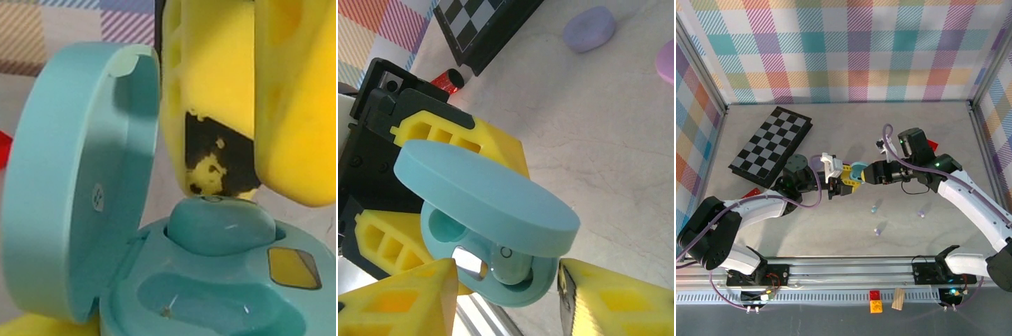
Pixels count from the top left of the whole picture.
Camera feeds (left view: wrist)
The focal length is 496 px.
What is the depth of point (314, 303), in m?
0.072
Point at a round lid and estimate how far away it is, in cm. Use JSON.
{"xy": [65, 179], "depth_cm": 5.5}
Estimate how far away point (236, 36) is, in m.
0.128
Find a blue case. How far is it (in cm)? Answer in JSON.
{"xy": [236, 330], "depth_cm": 7.2}
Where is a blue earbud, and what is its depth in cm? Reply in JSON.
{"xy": [220, 227], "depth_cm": 8.7}
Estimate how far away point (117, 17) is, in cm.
69.4
